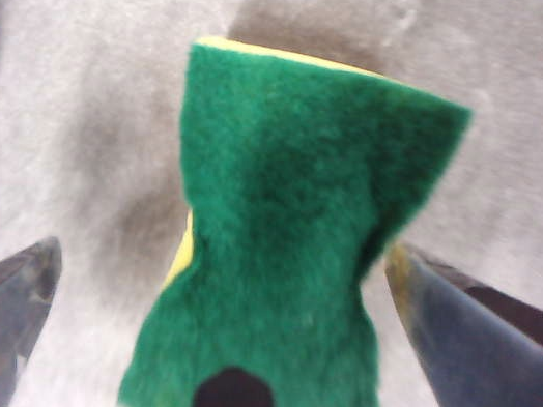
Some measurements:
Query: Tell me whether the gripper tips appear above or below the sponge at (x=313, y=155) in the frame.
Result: below
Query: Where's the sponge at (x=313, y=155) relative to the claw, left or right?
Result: right
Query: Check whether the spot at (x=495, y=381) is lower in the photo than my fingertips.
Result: yes
